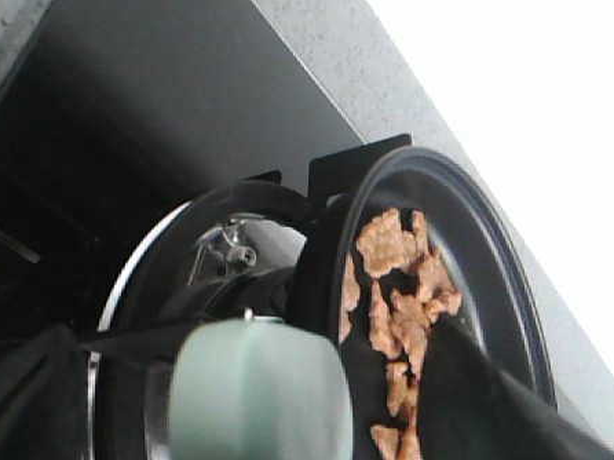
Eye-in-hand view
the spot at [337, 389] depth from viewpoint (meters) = 0.117
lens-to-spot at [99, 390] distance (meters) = 0.199
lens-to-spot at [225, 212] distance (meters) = 0.252
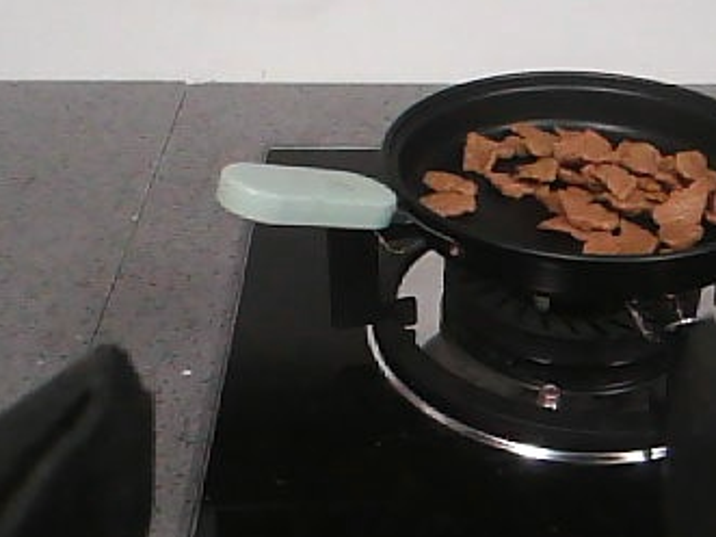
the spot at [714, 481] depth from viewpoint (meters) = 0.104
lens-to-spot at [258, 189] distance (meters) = 0.346
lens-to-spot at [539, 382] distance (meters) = 0.416
